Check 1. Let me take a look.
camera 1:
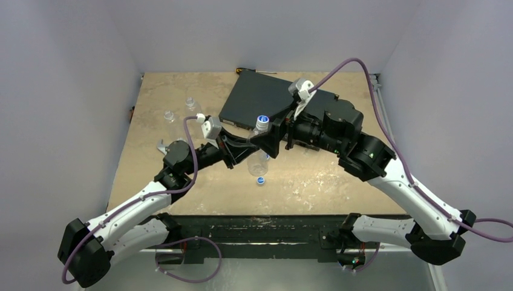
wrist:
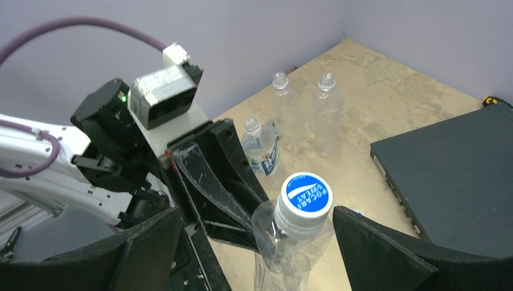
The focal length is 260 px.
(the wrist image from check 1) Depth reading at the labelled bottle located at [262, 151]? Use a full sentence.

The labelled bottle located at [262, 151] has a depth from the camera of 50.2 cm.

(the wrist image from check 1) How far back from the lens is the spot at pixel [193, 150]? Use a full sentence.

The camera sees the spot at pixel [193, 150] at a depth of 21.5 cm.

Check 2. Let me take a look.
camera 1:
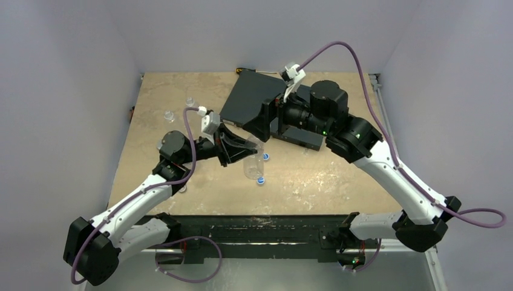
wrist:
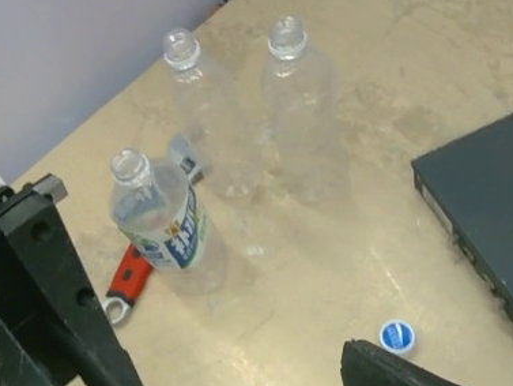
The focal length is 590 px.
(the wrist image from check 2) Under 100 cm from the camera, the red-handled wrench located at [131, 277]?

yes

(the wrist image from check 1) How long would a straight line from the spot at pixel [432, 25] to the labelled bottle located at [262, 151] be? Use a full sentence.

The actual distance between the spot at pixel [432, 25] and the labelled bottle located at [262, 151] is close to 52.3 cm.

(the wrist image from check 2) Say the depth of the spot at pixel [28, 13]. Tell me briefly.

The spot at pixel [28, 13] sits 68.5 cm from the camera.

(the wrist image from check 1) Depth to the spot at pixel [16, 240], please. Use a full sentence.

Measured from the camera, the spot at pixel [16, 240] is 69.7 cm away.

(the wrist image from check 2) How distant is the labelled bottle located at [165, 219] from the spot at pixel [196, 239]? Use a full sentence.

As the crow flies, the spot at pixel [196, 239] to the labelled bottle located at [165, 219] is 5.1 cm.

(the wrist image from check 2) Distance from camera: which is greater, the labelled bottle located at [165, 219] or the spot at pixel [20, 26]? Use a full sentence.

Comparing the labelled bottle located at [165, 219] with the spot at pixel [20, 26], the object at greater depth is the spot at pixel [20, 26].

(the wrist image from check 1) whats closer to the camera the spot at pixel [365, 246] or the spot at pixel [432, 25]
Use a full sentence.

Of the two, the spot at pixel [365, 246] and the spot at pixel [432, 25], the one nearest the camera is the spot at pixel [365, 246].

